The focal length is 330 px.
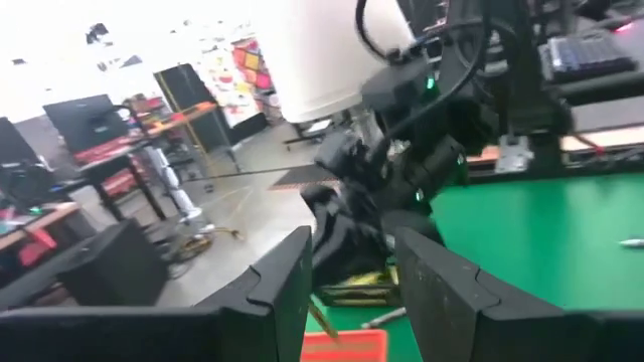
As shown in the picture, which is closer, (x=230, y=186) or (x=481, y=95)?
(x=481, y=95)

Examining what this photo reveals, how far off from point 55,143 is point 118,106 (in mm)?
1133

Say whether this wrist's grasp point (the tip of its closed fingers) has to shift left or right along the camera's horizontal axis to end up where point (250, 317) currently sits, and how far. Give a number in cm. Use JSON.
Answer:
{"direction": "left", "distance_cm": 2.0}

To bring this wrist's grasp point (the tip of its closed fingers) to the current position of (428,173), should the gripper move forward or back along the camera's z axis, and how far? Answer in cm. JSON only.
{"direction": "forward", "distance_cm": 18.8}

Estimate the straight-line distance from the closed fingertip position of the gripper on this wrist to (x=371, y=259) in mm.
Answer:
174

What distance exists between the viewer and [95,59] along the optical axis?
4.187 meters

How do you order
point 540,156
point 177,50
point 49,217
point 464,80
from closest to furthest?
1. point 464,80
2. point 540,156
3. point 49,217
4. point 177,50

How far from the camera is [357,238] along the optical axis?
0.266m

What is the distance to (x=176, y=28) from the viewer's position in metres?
4.752

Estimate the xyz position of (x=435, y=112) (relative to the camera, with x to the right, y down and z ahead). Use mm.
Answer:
(97, -63, 287)

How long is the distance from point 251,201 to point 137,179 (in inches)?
45.75

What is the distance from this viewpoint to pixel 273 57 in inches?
19.95

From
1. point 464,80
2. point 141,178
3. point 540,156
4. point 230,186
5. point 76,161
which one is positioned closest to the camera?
point 464,80

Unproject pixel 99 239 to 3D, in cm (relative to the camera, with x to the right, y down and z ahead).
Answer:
(-154.4, 38.3, 220.9)

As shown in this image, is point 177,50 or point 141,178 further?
point 177,50

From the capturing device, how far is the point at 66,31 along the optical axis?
157.42 inches

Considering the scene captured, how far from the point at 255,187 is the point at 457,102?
3582 millimetres

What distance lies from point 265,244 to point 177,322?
2.580m

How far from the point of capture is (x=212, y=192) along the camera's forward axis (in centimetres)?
416.3

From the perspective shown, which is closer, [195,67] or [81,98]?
[81,98]

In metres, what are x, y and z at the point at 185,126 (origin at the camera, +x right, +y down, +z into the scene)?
(-1.803, -0.749, 4.208)

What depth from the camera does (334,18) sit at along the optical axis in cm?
44.9

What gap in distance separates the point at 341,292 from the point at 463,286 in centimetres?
41.8

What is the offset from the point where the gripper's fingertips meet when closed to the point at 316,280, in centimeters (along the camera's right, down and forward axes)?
(-1.7, 6.2, 16.5)

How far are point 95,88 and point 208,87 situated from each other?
1.513 m

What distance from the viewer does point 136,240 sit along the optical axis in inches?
92.96

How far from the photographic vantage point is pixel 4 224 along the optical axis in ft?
7.089
